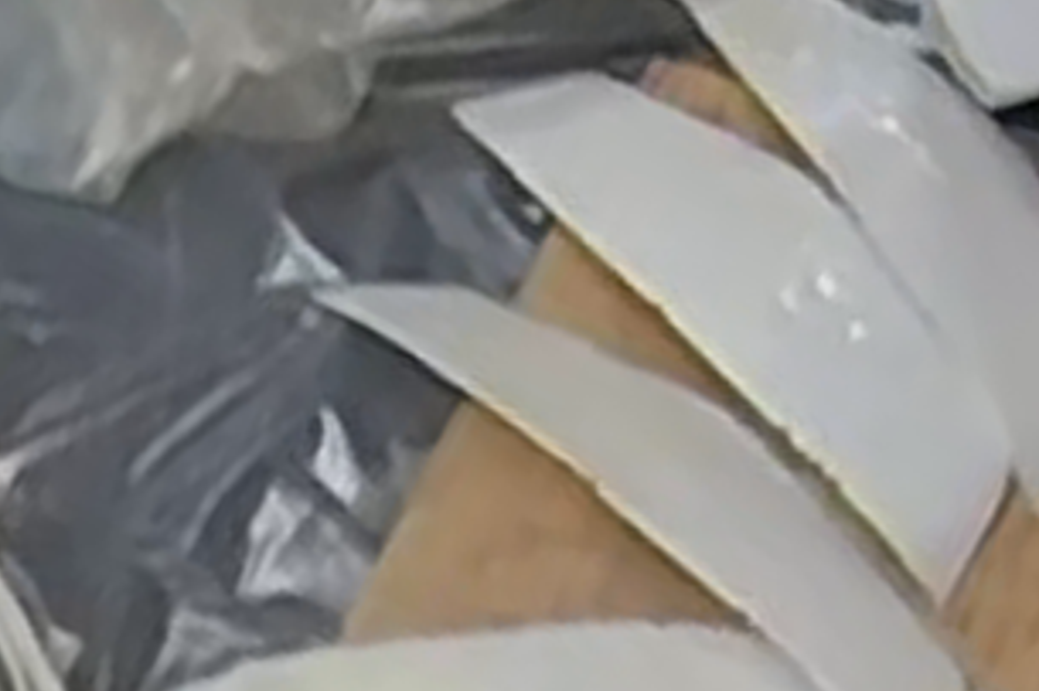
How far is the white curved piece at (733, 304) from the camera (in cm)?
57.7
